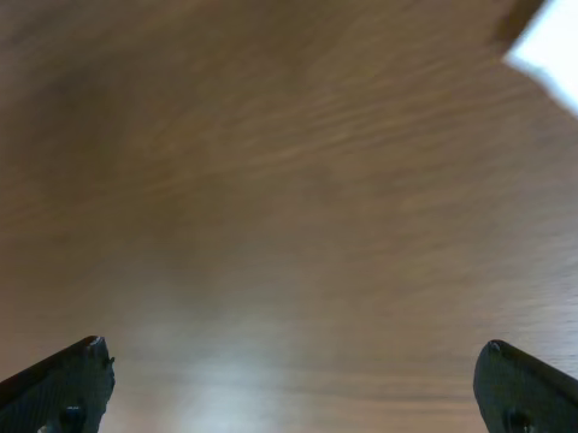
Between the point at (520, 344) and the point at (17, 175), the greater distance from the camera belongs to the point at (17, 175).
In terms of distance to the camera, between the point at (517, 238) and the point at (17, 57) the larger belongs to the point at (17, 57).
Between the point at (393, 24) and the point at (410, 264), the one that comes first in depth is the point at (393, 24).
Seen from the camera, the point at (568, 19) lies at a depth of 155 millimetres.
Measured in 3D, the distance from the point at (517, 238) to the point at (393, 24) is 124 millimetres.
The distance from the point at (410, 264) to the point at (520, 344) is 72 millimetres.
